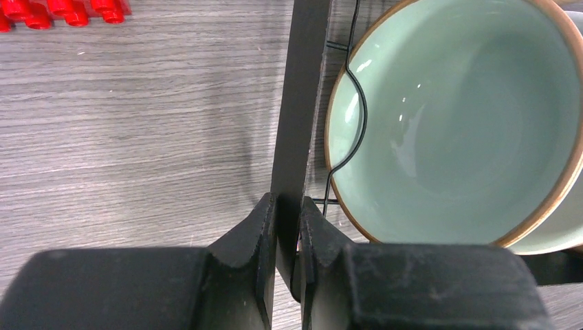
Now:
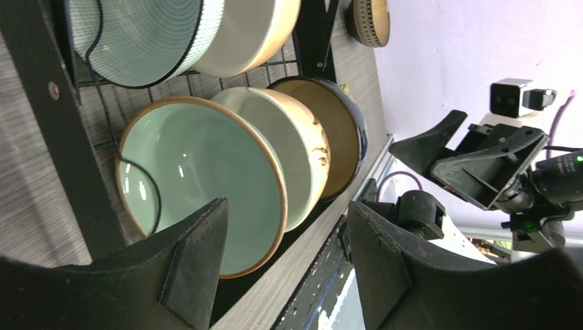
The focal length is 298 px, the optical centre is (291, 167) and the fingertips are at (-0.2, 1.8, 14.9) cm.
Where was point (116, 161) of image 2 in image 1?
[340, 71]
